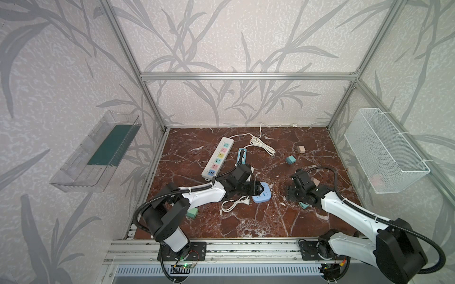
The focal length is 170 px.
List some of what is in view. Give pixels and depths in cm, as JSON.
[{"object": "white bundled strip cable", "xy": [256, 141], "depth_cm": 112.3}, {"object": "pink adapter", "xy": [300, 149], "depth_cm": 109.0}, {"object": "teal adapter", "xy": [290, 159], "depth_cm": 104.2}]
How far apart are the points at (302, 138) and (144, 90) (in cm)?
102.9
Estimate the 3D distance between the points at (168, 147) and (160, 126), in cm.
20.5
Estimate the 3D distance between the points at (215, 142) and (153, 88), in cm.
49.6
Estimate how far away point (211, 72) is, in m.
0.972
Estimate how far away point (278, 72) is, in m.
0.982
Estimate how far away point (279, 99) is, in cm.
112.3
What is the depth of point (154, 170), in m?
1.051
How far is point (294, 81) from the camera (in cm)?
103.1
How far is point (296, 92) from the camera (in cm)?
107.8
